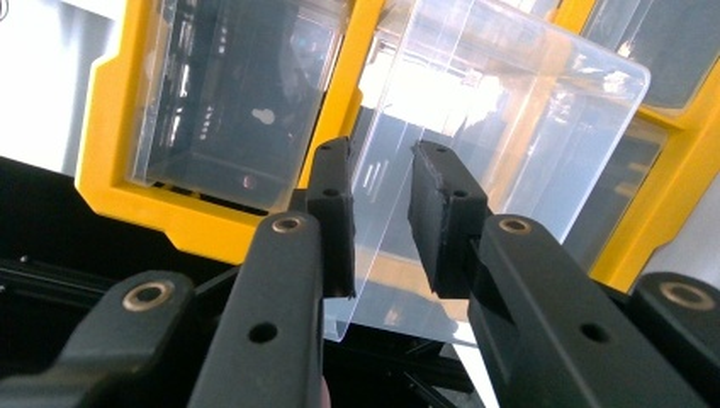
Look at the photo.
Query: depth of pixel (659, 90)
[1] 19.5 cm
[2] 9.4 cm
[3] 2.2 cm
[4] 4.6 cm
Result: 1
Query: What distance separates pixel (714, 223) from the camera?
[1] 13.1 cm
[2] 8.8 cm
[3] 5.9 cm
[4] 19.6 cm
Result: 4
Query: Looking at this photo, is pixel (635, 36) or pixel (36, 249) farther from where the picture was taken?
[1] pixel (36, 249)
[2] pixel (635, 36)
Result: 1
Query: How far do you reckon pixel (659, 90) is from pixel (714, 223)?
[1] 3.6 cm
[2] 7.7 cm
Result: 2
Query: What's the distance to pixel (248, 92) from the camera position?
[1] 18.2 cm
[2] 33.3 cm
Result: 1
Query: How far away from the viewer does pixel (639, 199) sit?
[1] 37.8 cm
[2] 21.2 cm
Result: 2
